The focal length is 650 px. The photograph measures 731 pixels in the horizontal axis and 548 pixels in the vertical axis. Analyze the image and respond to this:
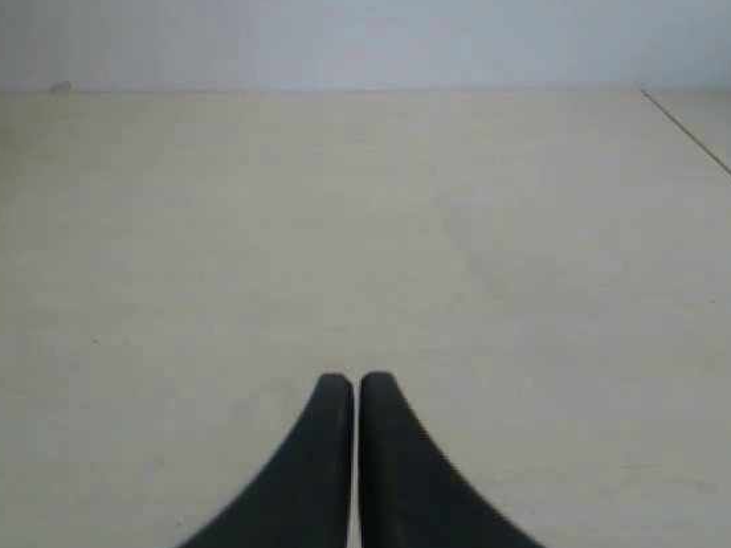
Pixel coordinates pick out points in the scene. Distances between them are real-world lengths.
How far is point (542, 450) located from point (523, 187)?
0.258m

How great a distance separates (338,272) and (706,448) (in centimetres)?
22.8

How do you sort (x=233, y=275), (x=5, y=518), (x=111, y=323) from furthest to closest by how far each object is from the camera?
(x=233, y=275) > (x=111, y=323) > (x=5, y=518)

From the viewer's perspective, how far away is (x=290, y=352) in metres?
0.369

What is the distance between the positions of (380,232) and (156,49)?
0.316 metres

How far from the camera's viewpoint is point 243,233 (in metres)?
0.461

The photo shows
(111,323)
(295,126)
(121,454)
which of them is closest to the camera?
(121,454)

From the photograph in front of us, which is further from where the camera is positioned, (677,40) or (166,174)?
(677,40)

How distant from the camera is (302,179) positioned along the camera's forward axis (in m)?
0.526

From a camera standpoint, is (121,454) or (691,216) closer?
(121,454)

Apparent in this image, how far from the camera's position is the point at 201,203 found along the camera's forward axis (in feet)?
1.617

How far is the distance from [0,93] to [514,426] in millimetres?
584

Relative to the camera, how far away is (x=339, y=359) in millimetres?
367

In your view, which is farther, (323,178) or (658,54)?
(658,54)

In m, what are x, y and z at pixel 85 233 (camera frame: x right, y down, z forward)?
(-0.195, -0.028, 0.456)

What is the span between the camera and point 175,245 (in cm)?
44.7

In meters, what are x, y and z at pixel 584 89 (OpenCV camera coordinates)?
(0.229, -0.194, 0.680)

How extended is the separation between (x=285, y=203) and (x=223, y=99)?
0.685 ft

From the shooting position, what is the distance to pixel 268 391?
0.347 m

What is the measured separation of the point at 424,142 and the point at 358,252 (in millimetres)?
181

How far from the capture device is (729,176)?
0.547 metres

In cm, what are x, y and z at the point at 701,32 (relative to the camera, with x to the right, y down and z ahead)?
(33.4, -24.0, 64.6)

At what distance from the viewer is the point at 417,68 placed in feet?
2.128
